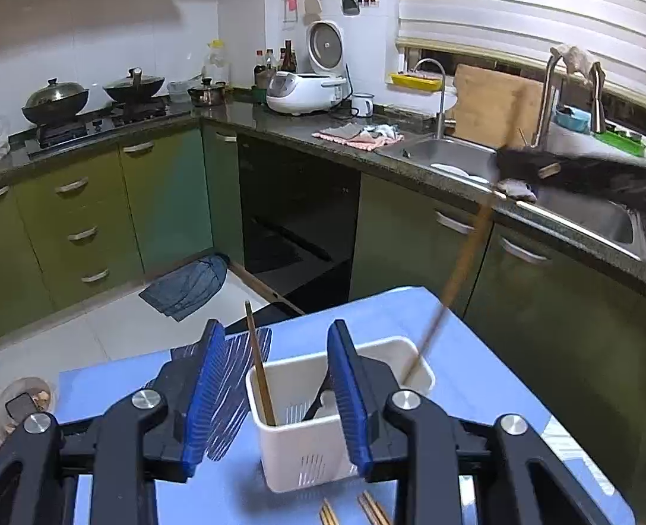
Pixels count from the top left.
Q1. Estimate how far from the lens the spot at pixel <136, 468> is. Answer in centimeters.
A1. about 5.4cm

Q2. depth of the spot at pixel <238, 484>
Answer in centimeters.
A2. about 33.0cm

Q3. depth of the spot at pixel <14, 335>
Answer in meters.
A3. about 1.199m

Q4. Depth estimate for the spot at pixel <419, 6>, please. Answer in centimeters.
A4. about 121.0cm

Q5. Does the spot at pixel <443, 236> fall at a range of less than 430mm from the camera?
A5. no

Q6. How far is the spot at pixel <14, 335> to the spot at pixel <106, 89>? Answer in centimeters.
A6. about 123.5cm

